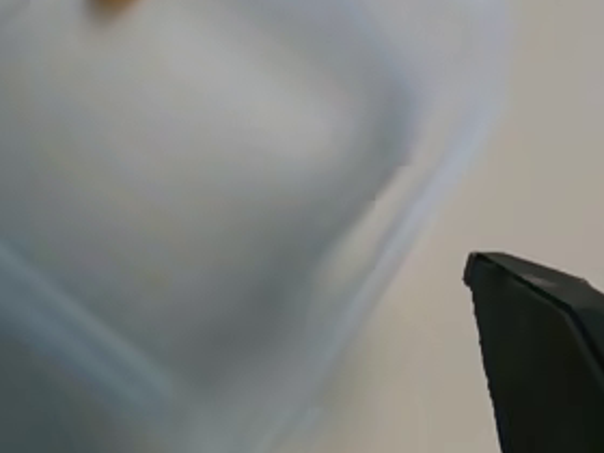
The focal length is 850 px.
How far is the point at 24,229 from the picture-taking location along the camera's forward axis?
0.533 ft

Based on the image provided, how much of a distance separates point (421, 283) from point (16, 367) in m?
0.081

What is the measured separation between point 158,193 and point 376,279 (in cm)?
4.7

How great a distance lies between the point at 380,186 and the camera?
0.598ft

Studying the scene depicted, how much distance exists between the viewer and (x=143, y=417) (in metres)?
0.154

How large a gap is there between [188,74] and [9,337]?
69mm

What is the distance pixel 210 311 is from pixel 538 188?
0.249ft

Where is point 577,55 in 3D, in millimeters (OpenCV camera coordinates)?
(62, -39, 208)

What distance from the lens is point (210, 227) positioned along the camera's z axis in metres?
0.171

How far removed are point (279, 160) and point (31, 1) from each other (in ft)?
0.217

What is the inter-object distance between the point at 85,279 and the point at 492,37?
0.108 meters

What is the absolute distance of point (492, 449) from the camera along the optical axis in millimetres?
167

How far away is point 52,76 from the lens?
0.582ft

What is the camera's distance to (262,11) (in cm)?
19.4

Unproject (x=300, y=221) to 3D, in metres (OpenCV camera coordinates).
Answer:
(-0.001, -0.001, 0.175)

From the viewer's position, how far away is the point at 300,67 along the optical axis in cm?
19.0

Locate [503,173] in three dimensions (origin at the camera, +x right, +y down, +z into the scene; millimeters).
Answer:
(42, -11, 191)

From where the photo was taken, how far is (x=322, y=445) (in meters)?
0.160
